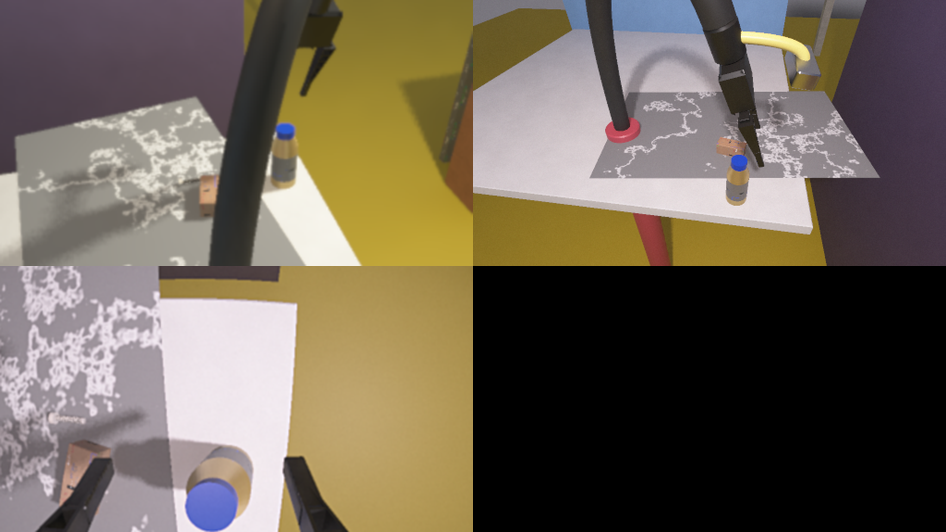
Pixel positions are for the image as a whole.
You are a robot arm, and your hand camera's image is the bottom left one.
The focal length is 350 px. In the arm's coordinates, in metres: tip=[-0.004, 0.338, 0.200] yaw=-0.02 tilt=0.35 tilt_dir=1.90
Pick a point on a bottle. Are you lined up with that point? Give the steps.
Bottle: pixel (218, 487)
Going straight down, the gripper lands at: (228, 432)
Gap right in the image ≈ 0.004 m
Gap up in the image ≈ -0.019 m
Image right, in the arm's axes = (cos(yaw), sin(yaw)) = (cos(-0.02), sin(-0.02)) = (1.000, -0.020)
Image up, in the arm's axes = (-sin(yaw), cos(yaw)) = (0.020, 1.000)
Move = gap right * image right + gap up * image up = 0.004 * (1.000, -0.020) + (-0.019) * (0.020, 1.000) = (0.004, -0.019) m
New position = tip + move = (-0.004, 0.338) + (0.004, -0.019) = (0.000, 0.319) m
Distance to move = sqrt(0.004^2 + (-0.019)^2) = 0.019 m
Lined up (within 0.02 m)? 0.019 < 0.02, so yes
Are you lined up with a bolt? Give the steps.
Bolt: pixel (57, 417)
Going straight down, the gripper lands at: (228, 432)
Gap right in the image ≈ -0.163 m
Gap up in the image ≈ 0.017 m
Image right, in the arm's axes = (cos(yaw), sin(yaw)) = (cos(-0.02), sin(-0.02)) = (1.000, -0.020)
Image up, in the arm's axes = (-sin(yaw), cos(yaw)) = (0.020, 1.000)
Move = gap right * image right + gap up * image up = -0.163 * (1.000, -0.020) + 0.017 * (0.020, 1.000) = (-0.163, 0.020) m
New position = tip + move = (-0.004, 0.338) + (-0.163, 0.020) = (-0.167, 0.358) m
Distance to move = sqrt((-0.163)^2 + 0.020^2) = 0.164 m
Lined up (within 0.02 m)? 0.164 >= 0.02, so no
